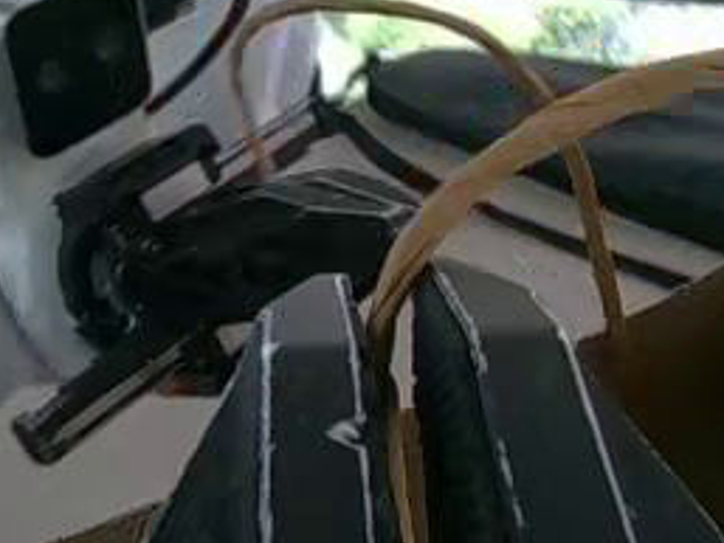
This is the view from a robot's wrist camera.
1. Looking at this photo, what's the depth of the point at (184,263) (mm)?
roughly 264 mm
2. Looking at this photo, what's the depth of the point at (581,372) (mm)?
roughly 79 mm
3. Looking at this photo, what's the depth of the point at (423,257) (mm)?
roughly 99 mm
